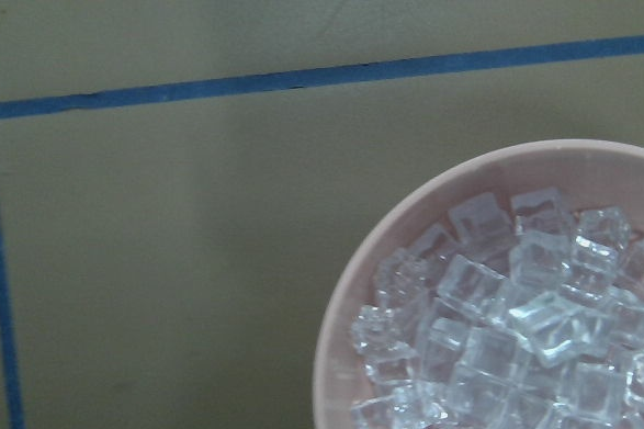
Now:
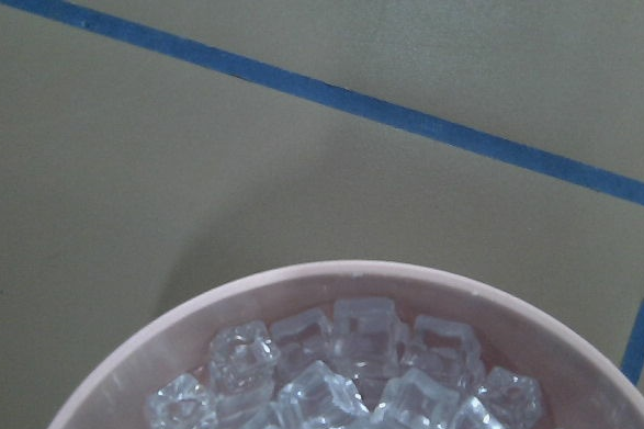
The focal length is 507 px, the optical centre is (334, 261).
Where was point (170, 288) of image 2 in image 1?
[309, 264]
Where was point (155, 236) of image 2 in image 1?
[282, 231]
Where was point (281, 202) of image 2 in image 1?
[365, 167]
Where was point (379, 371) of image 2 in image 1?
[501, 246]
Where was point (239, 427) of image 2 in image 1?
[415, 331]
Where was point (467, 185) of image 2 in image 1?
[500, 95]
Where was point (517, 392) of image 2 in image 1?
[607, 221]
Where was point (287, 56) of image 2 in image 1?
[325, 56]
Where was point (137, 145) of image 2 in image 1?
[242, 170]
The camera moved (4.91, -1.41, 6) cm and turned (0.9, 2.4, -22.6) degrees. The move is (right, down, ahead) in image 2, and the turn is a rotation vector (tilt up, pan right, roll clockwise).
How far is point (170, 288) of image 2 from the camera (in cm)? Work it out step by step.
Match in image 1: (309, 264)
Lens distortion: small
With the camera's turn undone = (309, 264) rotated by (-0.9, -2.4, 22.6) degrees = (287, 258)
Disparity in x = 287 − 170 = 117 px
Pixels from centre = 287 − 334 = -47 px
Depth = (focal length × move right − pixels from centre × move ahead) ÷ disparity = (507 × 4.91 − (-47) × 6) ÷ 117 = (2489.37 − (-282)) ÷ 117 = 2771.37 ÷ 117 = 23.7 cm
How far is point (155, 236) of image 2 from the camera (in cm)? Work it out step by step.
Match in image 1: (282, 231)
Lens distortion: small
With the camera's turn undone = (282, 231) rotated by (-0.9, -2.4, 22.6) degrees = (275, 217)
Disparity in x = 275 − 155 = 120 px
Pixels from centre = 275 − 334 = -59 px
Depth = (focal length × move right − pixels from centre × move ahead) ÷ disparity = (507 × 4.91 − (-59) × 6) ÷ 120 = (2489.37 − (-354)) ÷ 120 = 2843.37 ÷ 120 = 23.7 cm
